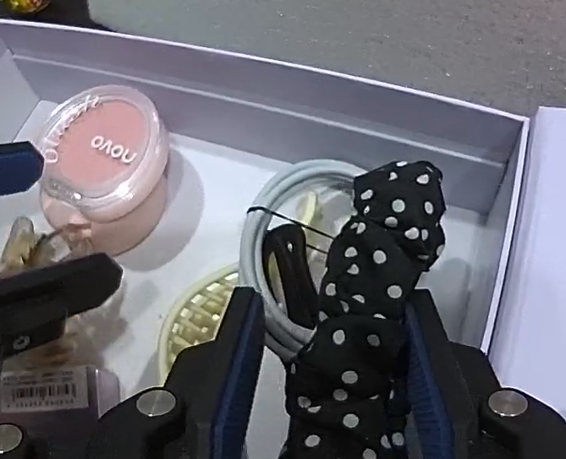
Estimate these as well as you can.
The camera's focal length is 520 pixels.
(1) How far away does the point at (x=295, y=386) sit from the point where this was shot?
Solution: 10.8 cm
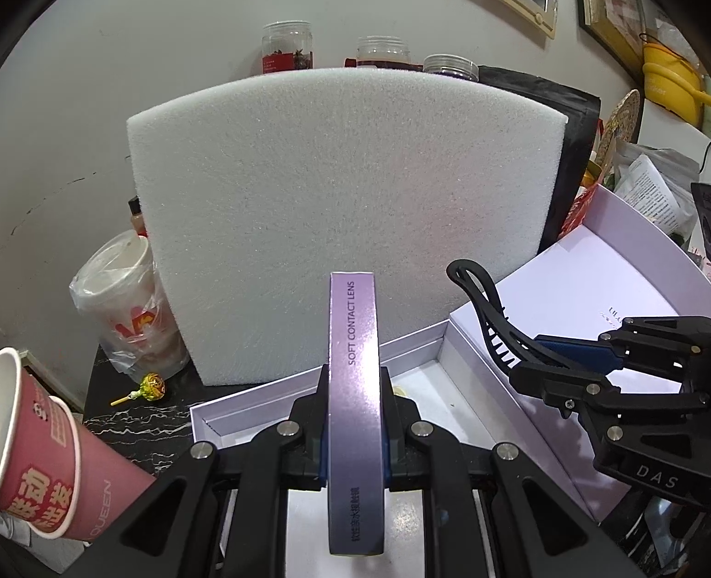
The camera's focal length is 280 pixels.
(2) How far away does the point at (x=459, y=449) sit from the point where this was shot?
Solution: 6.7 cm
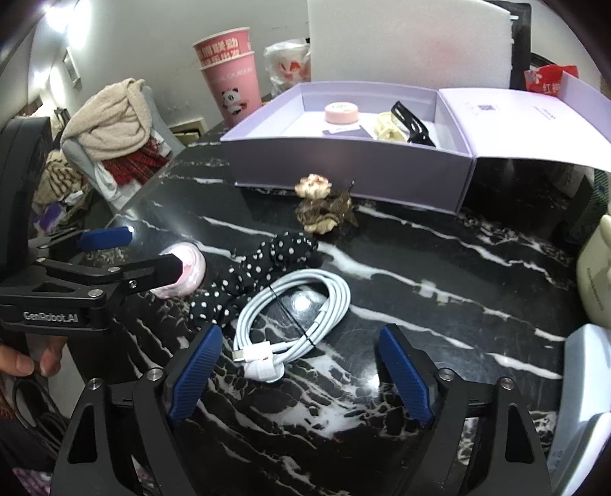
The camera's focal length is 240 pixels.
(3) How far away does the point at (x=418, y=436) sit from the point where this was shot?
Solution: 8.7 cm
